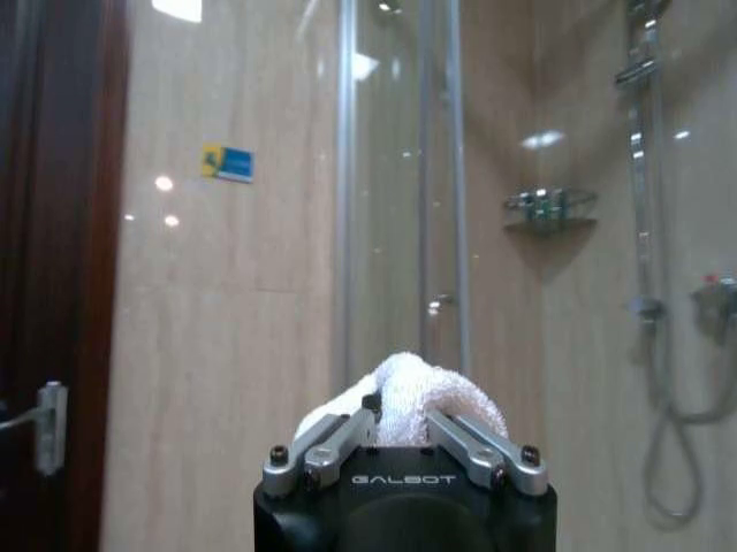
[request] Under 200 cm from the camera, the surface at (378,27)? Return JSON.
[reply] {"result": true}
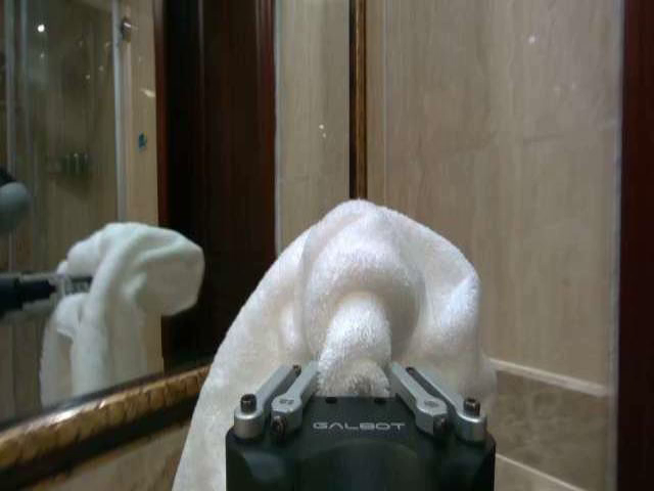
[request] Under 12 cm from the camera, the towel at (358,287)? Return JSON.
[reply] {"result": false}
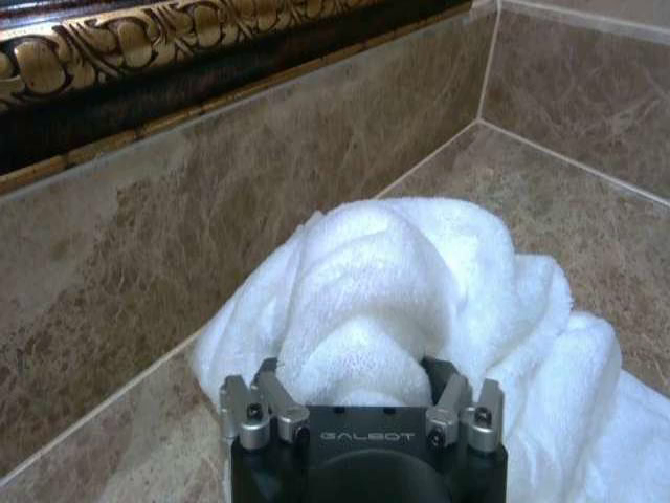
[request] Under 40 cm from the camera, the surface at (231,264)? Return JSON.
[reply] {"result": true}
